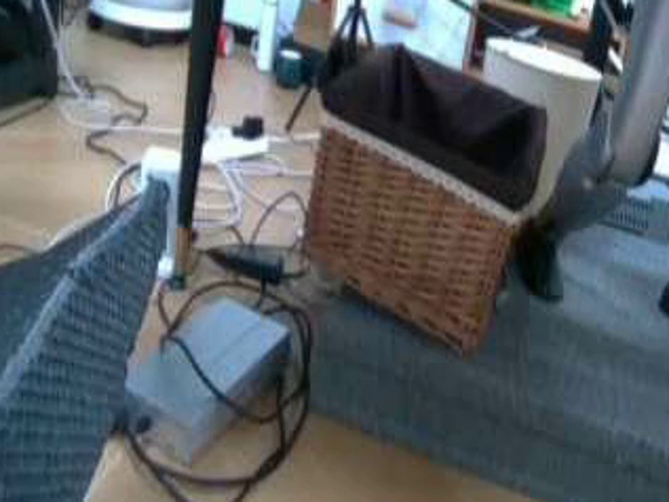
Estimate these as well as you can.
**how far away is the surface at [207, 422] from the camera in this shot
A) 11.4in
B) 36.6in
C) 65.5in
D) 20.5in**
B) 36.6in

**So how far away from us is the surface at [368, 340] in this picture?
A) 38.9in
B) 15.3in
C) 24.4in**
A) 38.9in

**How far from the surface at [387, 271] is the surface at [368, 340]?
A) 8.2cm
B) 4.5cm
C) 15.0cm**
A) 8.2cm

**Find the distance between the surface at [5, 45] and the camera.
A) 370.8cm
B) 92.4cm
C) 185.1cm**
C) 185.1cm

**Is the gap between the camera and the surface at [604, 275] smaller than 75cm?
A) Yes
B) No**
B) No

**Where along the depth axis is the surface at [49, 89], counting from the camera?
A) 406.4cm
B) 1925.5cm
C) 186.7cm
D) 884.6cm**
C) 186.7cm

